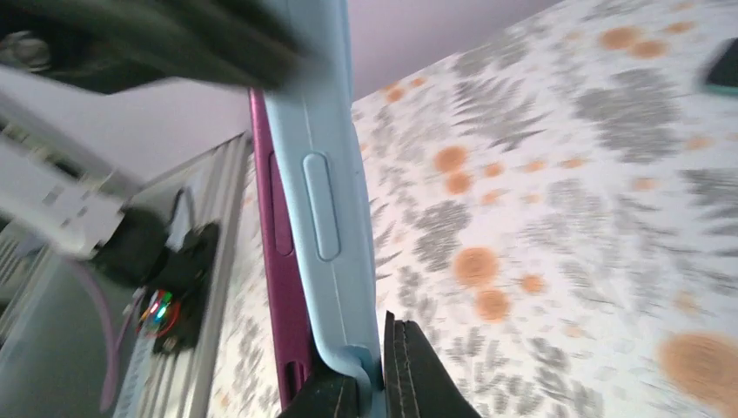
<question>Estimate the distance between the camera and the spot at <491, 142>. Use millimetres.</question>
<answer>431</answer>
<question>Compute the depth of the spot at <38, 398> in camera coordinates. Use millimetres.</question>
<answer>523</answer>
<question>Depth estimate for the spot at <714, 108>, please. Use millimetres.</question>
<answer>335</answer>
